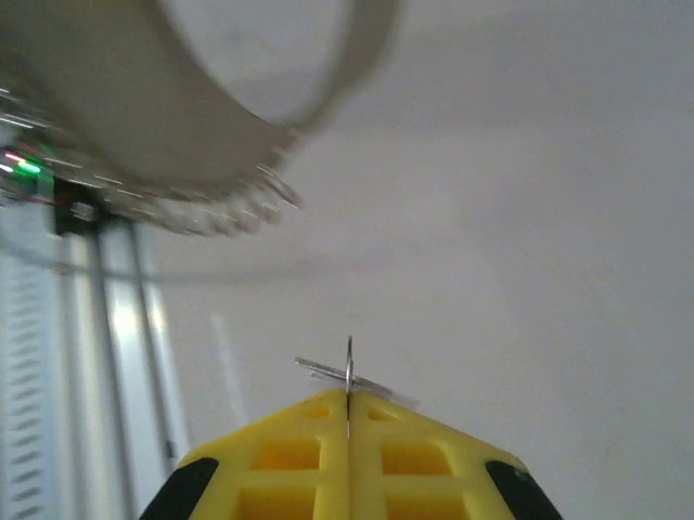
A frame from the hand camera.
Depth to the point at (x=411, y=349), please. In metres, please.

0.27

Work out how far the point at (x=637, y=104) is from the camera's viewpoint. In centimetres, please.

32

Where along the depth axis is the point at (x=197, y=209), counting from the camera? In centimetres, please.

34

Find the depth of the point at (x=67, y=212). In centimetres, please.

35

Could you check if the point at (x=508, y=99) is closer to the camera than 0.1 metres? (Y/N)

N

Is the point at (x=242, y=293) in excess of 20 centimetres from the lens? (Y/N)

Y

